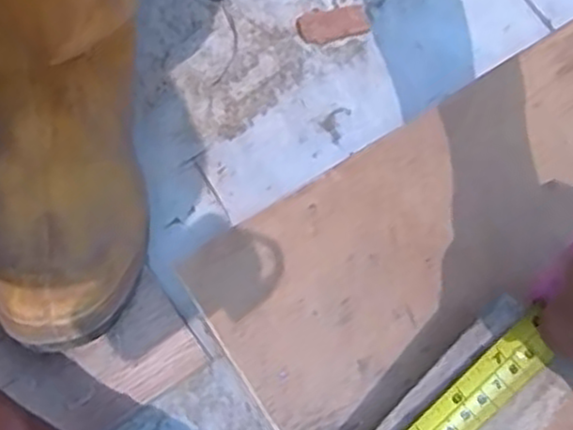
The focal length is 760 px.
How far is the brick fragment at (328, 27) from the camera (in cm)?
54.1
